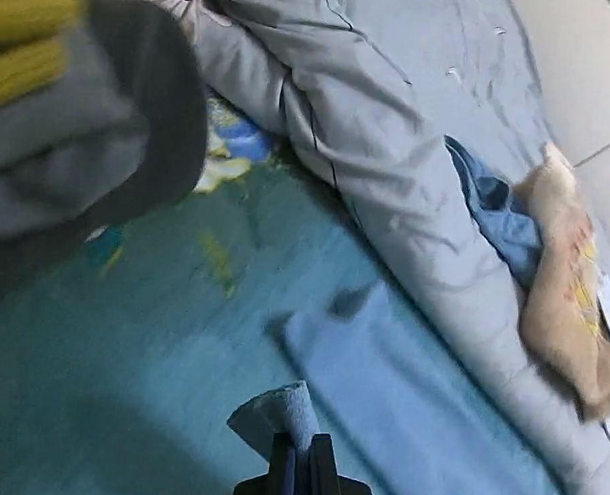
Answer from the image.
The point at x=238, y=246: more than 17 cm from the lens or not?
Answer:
yes
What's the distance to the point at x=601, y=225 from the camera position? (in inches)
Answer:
approximately 39.4 in
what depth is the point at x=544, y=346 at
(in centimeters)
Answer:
approximately 36.2 cm
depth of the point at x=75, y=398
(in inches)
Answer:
approximately 7.2 in
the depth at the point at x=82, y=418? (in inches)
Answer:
approximately 7.1 in
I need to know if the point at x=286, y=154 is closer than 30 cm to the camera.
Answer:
no
